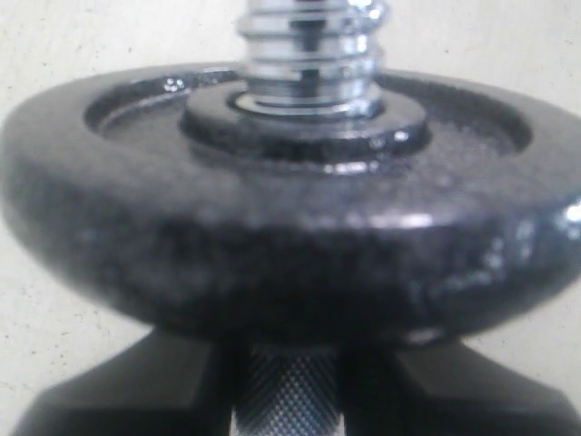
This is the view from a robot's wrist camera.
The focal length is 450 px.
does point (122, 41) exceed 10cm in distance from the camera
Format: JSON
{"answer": true}
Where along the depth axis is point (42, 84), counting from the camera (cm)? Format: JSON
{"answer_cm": 17.5}
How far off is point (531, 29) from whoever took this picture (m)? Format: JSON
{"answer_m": 0.204}
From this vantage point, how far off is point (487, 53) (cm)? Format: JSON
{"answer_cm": 20.1}
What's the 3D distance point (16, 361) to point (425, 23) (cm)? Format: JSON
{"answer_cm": 21.6}
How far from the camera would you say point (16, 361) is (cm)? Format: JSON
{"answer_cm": 17.2}
